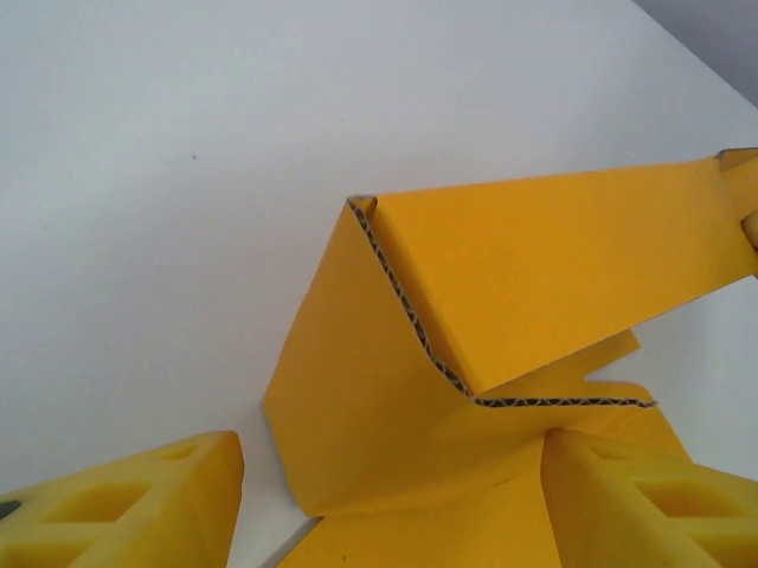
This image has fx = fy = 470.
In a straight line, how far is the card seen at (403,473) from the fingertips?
0.016 m
